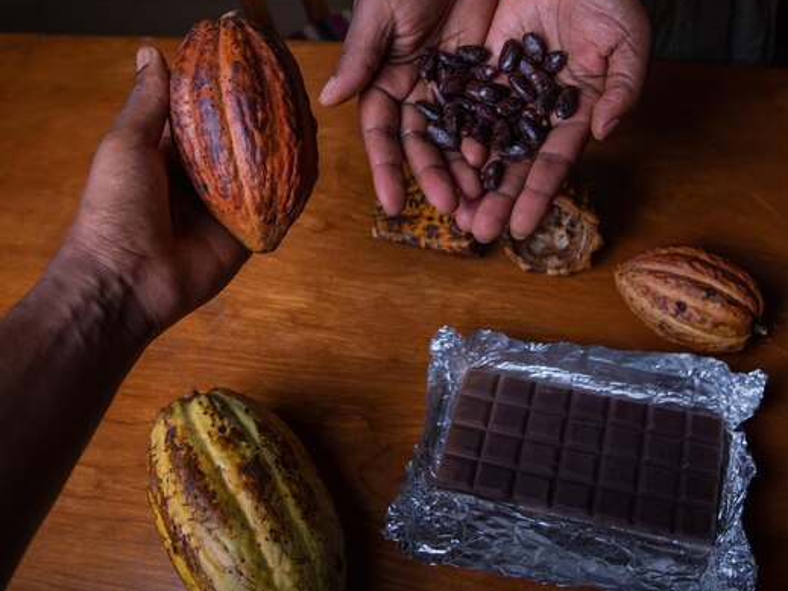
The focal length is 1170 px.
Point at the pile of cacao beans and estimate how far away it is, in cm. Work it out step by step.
Position in the image: (495, 99)
Opposite edges: (416, 105), (579, 93)
Size in the image = √((579 − 416)² + (105 − 93)²) = 163 px
Real size ≈ 11.0 cm
Distance from the camera = focal length × real size ÷ size in the image = 1170 × 11.0 ÷ 163 = 79.0 cm
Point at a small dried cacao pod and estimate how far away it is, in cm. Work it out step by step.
Position in the image: (243, 128)
Opposite edges: (219, 22), (271, 249)
Size in the image = √((271 − 219)² + (249 − 22)²) = 233 px
Real size ≈ 12.9 cm
Distance from the camera = focal length × real size ÷ size in the image = 1170 × 12.9 ÷ 233 = 64.8 cm
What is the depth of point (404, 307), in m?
0.778
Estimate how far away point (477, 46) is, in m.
0.827
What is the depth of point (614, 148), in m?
0.853
